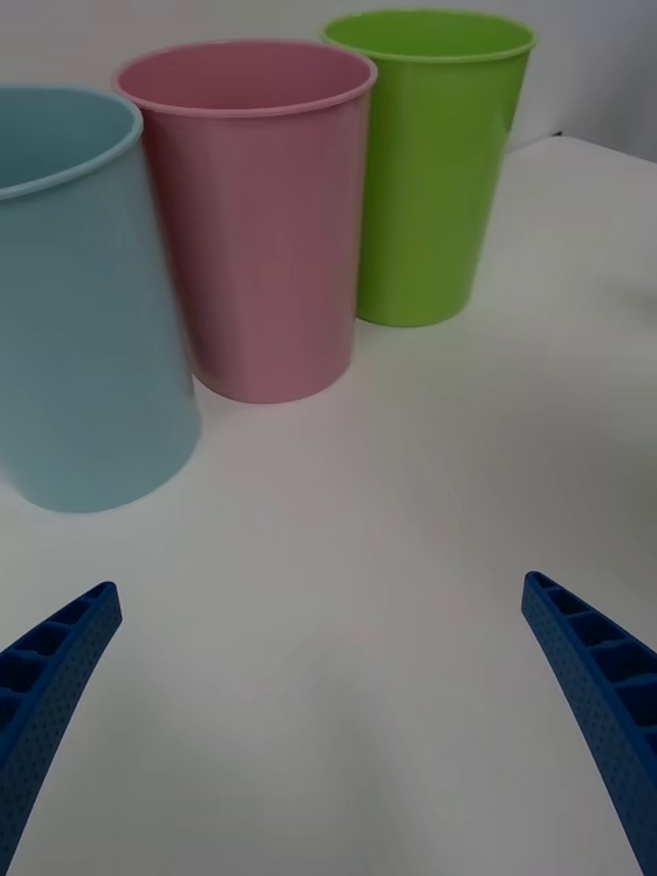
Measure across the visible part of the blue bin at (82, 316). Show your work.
Actual span ≈ 26.1 cm
Edge pixels: (100, 95), (100, 509)
Apparent span = 509 − 95 = 414 px
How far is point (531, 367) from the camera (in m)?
0.483
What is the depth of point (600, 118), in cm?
92.1
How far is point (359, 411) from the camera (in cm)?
44.9
